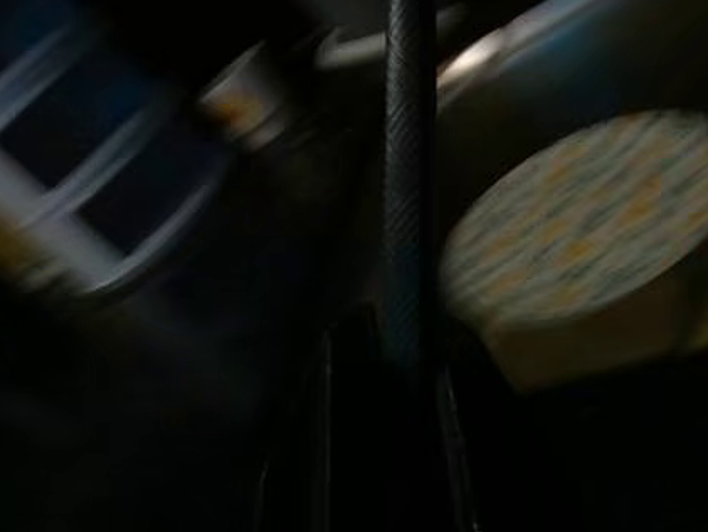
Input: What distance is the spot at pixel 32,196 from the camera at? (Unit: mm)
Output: 652
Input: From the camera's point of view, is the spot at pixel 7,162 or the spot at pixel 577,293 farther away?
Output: spot at pixel 7,162
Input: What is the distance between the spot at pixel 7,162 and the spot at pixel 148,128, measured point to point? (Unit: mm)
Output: 137
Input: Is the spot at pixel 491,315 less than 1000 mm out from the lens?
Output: yep
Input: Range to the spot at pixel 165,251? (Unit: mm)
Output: 699
